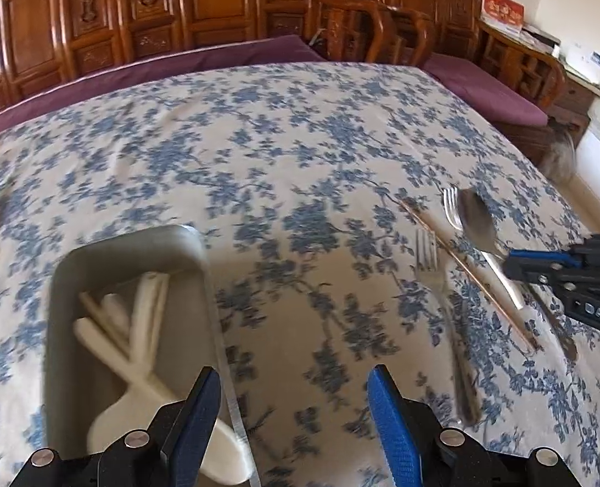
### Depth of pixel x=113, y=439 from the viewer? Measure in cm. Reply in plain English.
The camera sees pixel x=113, y=439 at a depth of 15.8 centimeters.

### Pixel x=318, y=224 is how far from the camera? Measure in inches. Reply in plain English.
Relative to the camera, pixel x=318, y=224 sits at a depth of 12.7 inches.

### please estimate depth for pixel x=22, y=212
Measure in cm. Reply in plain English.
In camera coordinates, pixel x=22, y=212 has a depth of 31.7 centimeters.

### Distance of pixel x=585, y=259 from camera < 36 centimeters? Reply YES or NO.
YES

